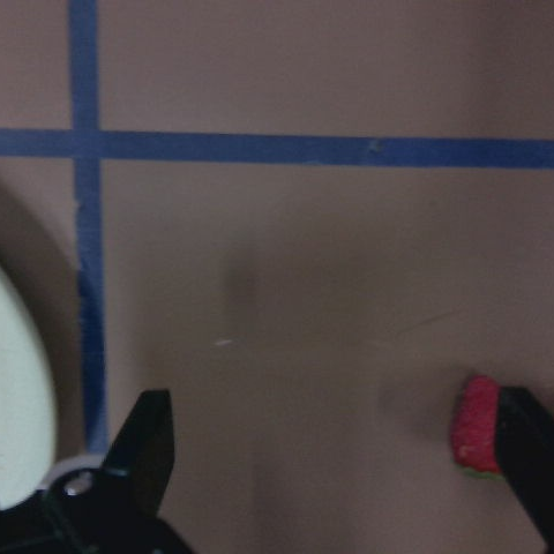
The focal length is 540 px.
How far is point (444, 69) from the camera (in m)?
0.18
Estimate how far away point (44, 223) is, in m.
0.19
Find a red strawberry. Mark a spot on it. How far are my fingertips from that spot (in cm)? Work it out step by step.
Where the fingertips would meet: pixel (332, 406), depth ≈ 15.9 cm
Red strawberry: pixel (472, 429), depth ≈ 19.0 cm
Forward = object depth - fingertip depth = 19.0 - 15.9 = 3.1 cm
Right of the fingertips ≈ 5.2 cm
Down from the fingertips ≈ 1.6 cm
Distance = √(forward² + right² + down²) = √(3.1² + 5.2² + 1.6²) = 6.3 cm
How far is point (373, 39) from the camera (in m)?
0.17
